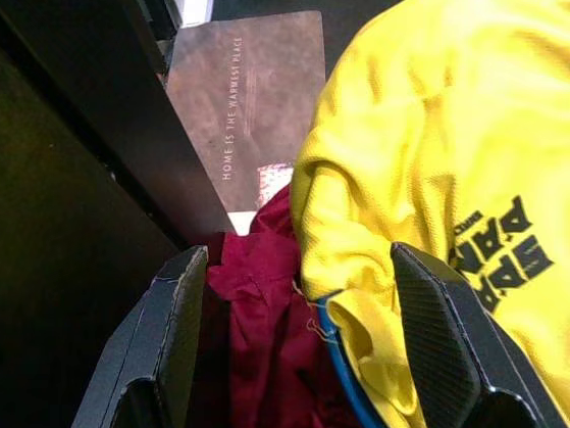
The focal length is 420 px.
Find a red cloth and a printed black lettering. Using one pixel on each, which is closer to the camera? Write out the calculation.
Red cloth: pixel (290, 408), depth: about 33.3 cm
Printed black lettering: pixel (532, 258), depth: about 15.0 cm
Compare the depths: 15.0 < 33.3
Closer: printed black lettering
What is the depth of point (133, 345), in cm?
7.6
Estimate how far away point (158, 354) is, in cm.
7.5
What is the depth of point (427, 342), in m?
0.090
